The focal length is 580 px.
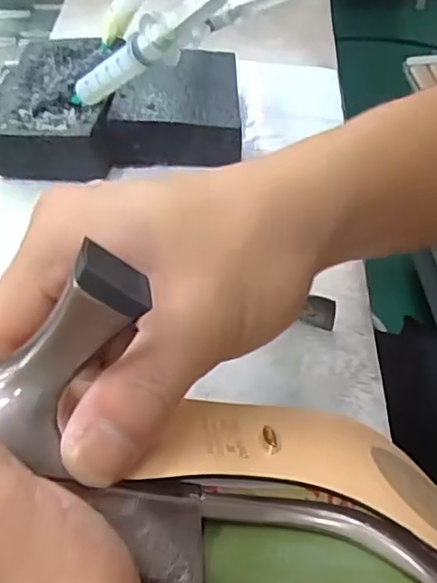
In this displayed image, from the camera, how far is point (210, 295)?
0.606 ft

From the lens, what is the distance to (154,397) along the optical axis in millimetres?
168

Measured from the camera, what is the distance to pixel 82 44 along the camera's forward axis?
1.567ft

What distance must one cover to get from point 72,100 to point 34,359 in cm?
30.5

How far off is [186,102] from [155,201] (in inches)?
9.57

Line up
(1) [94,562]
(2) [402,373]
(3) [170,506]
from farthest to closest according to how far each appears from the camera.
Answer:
1. (2) [402,373]
2. (3) [170,506]
3. (1) [94,562]

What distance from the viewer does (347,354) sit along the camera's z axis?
30.5 cm

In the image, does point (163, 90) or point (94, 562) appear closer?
point (94, 562)

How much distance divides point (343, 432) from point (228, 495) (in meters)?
0.058

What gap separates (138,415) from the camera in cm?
16.4

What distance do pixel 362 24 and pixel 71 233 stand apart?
2198 millimetres

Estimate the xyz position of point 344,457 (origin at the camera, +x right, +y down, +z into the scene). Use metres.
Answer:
(0.045, 0.061, 0.199)

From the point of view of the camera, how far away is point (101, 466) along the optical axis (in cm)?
15.5

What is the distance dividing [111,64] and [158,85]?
0.053 meters

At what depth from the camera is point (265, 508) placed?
18.1 cm

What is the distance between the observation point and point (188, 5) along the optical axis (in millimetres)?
331

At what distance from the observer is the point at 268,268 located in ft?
0.634

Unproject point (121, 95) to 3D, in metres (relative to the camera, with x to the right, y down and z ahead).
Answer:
(-0.061, -0.125, 0.422)

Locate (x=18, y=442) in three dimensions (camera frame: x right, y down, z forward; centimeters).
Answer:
(-5.5, 4.3, 16.2)

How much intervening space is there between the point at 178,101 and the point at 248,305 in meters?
0.265

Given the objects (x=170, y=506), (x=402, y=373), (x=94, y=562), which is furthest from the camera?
(x=402, y=373)
